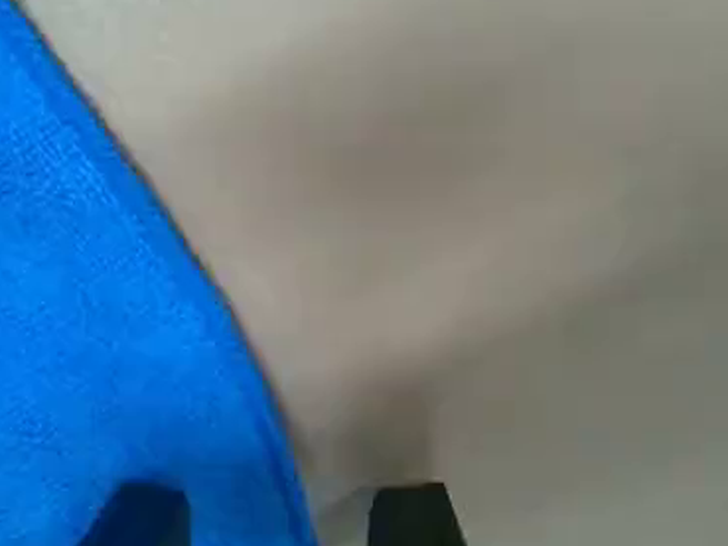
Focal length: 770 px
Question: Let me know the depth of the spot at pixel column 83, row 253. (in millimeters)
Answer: 152

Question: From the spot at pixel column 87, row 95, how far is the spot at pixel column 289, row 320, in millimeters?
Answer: 59

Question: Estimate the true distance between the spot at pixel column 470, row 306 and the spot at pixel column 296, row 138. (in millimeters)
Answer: 49

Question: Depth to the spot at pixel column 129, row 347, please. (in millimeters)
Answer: 158

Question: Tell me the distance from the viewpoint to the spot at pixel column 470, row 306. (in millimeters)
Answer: 157

